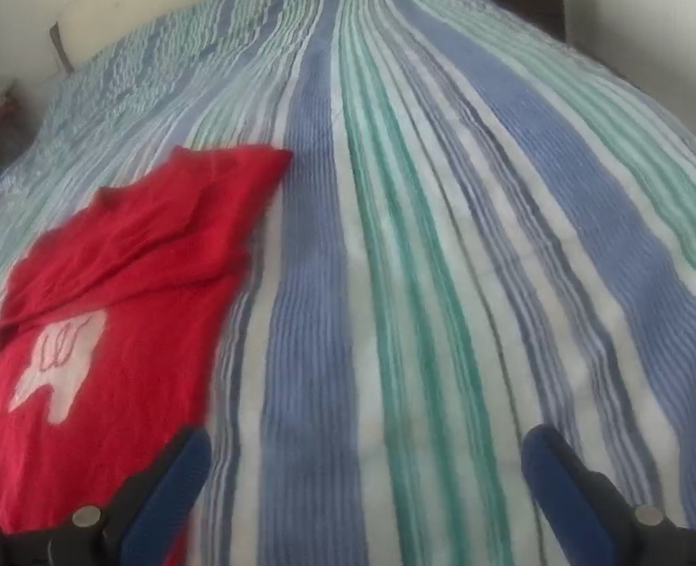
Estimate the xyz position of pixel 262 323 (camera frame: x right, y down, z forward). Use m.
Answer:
(-0.054, 0.025, 0.260)

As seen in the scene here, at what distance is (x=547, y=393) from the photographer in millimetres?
179

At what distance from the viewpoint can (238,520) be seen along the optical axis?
177mm

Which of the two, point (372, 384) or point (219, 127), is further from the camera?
point (219, 127)

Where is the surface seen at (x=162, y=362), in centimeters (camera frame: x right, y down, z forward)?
(-12.3, 5.1, 25.3)

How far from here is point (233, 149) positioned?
416 mm

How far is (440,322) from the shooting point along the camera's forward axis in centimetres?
22.3

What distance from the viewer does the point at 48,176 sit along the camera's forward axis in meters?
0.763

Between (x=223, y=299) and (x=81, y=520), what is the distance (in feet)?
0.736

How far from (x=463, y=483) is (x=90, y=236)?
461 mm

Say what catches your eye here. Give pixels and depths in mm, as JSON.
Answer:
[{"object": "striped bed", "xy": [494, 255], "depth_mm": 242}, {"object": "shirt", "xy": [109, 336], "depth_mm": 290}]

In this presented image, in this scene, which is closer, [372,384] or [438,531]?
[438,531]

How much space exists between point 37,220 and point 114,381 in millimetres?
534

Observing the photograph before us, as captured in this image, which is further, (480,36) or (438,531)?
(480,36)

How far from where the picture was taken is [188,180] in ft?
1.328

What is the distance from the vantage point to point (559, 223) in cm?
24.2

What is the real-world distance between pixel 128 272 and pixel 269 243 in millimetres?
138

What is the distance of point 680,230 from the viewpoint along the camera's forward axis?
20.5 centimetres
